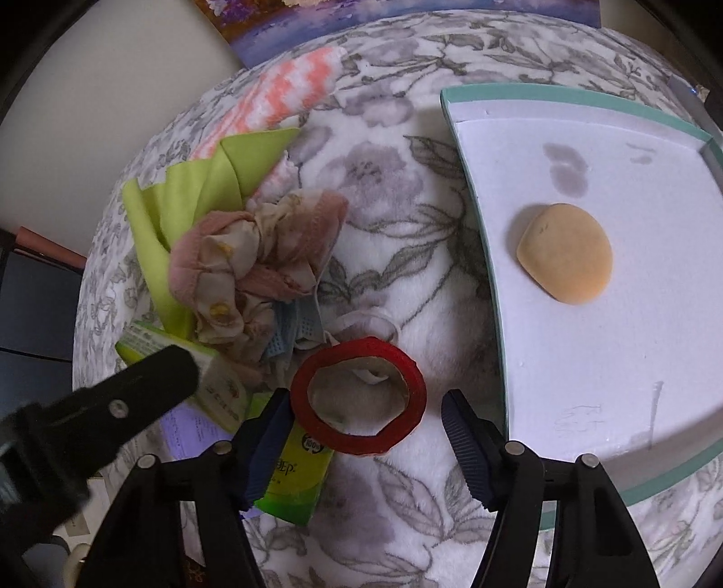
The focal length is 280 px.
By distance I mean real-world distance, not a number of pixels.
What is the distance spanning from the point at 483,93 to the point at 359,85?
0.12 metres

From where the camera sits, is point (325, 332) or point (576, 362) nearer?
point (576, 362)

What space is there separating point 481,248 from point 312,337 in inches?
3.85

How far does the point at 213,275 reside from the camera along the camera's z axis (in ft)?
0.30

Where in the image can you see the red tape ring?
[358, 396]

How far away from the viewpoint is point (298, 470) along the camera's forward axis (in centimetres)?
11.4

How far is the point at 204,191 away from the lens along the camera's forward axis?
96 millimetres

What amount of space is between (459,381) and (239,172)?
138 mm

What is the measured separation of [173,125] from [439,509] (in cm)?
65.1

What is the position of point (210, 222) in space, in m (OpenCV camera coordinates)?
(-0.062, -0.038, 0.093)

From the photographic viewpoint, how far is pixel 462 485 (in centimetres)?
11.0

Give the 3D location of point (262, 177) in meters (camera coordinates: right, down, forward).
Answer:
(-0.052, -0.071, 0.121)

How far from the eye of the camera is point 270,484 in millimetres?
114

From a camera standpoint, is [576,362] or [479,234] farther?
[479,234]

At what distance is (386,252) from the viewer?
144mm

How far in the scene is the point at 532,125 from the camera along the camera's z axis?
0.12m

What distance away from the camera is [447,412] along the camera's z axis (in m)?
0.10
